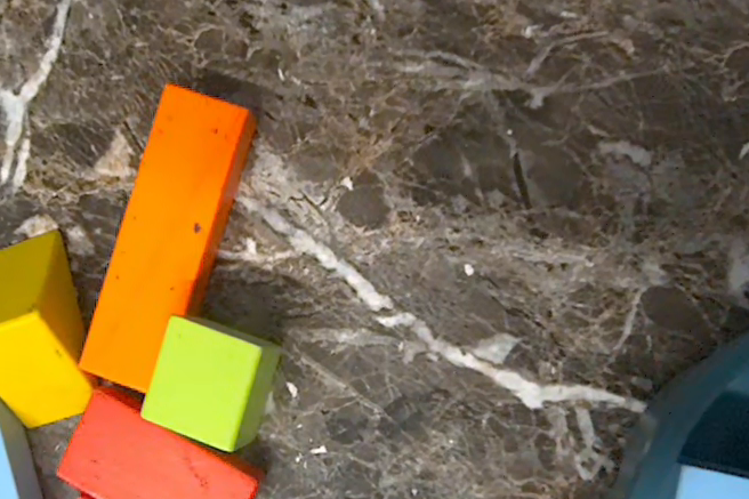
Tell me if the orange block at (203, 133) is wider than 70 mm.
no
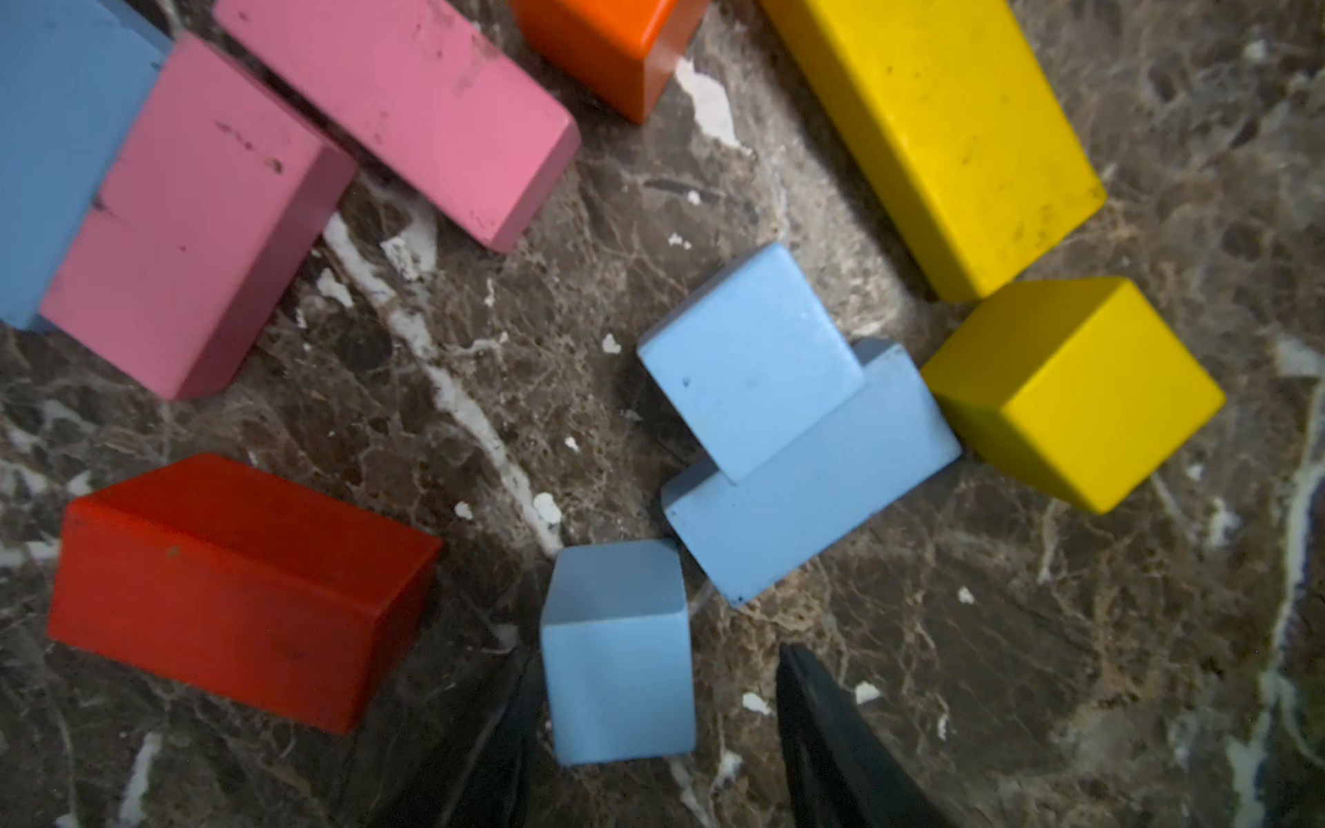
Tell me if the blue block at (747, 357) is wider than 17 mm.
yes
